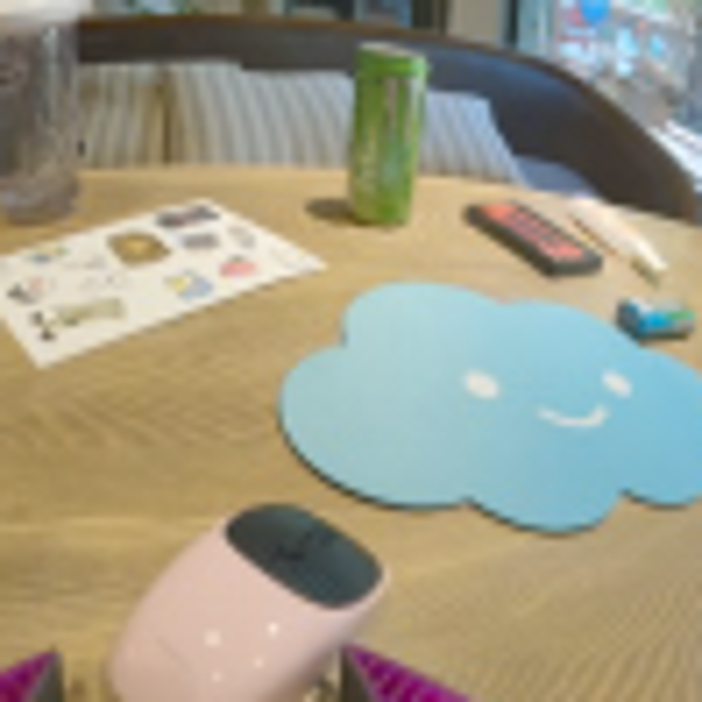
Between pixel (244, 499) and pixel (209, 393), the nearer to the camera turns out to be pixel (244, 499).
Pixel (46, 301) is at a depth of 361 millimeters.
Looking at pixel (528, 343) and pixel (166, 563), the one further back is pixel (528, 343).
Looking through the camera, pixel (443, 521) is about 261 millimeters away.
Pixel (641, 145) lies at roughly 1353 millimeters from the camera.
